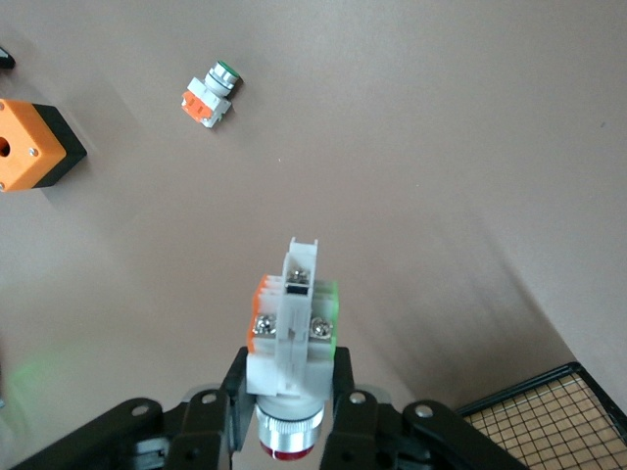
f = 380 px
Say which is nearer to the lens: the surface at [496, 331] or the surface at [225, 438].
The surface at [225, 438] is nearer.

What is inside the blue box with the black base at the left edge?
The box with the black base is orange, not blue, and its inside can't be seen.

Give the depth of the surface at [218, 246] relative to the camera. (Unit: mm)
It's 454 mm away.

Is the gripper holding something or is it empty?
The gripper is holding a push-button switch between its fingers.

Distance of the red button near [290, 324] from camera < 200 mm?
yes

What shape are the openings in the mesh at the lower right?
Roughly square

